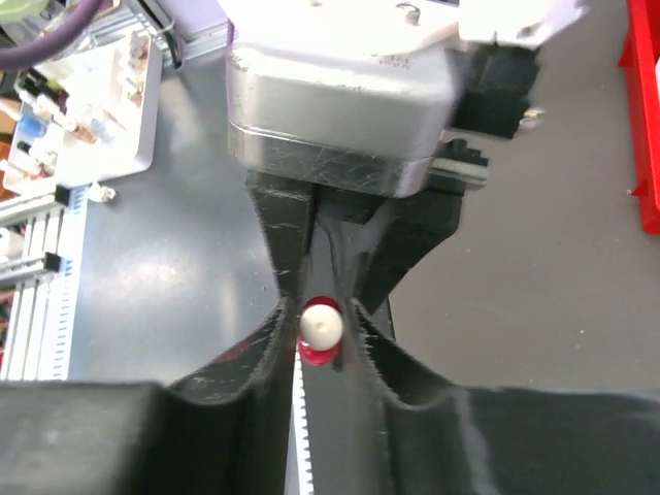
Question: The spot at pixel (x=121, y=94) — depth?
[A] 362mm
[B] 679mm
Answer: B

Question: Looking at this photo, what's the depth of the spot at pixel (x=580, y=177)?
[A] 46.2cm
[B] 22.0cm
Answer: A

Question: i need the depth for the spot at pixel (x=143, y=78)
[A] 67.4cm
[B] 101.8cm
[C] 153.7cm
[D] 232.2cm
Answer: A

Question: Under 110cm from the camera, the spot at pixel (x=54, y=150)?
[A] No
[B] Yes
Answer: B

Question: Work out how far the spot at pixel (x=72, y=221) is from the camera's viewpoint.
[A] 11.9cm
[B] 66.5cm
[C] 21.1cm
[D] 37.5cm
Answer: B

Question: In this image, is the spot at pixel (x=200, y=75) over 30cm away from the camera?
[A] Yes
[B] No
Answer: A

